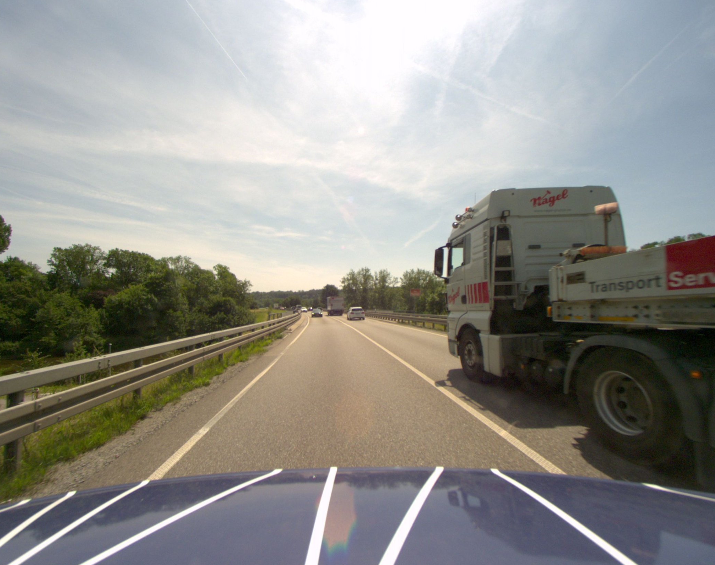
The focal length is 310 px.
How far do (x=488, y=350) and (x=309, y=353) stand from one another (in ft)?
24.7

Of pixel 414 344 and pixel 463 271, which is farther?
pixel 414 344

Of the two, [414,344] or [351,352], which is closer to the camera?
[351,352]

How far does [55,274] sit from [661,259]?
10624 cm

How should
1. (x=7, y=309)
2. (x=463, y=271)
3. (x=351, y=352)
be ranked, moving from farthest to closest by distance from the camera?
(x=7, y=309) → (x=351, y=352) → (x=463, y=271)

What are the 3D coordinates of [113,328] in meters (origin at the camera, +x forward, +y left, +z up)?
(73.27, 61.63, -11.49)

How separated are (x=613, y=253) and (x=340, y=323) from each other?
26468mm

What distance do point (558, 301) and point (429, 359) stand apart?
577cm

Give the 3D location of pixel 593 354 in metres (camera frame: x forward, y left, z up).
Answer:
(4.23, -3.01, -0.95)

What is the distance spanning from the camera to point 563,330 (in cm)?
410

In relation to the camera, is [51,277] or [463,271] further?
[51,277]

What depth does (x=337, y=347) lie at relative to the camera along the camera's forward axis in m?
12.7

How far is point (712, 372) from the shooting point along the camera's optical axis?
147 inches

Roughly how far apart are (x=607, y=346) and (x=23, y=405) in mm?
6620

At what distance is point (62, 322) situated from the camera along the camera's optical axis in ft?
215

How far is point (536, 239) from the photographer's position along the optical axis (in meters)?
4.32

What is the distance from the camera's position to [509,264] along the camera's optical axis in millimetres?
4902

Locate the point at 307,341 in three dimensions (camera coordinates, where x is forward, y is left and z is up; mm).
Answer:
(15510, 2596, -2996)

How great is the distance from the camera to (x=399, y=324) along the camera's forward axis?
1019 inches

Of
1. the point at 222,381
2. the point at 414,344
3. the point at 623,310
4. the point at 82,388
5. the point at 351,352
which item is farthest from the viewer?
the point at 414,344

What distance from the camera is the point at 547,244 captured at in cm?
418

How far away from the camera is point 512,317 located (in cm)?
480

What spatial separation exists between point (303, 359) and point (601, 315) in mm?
7856
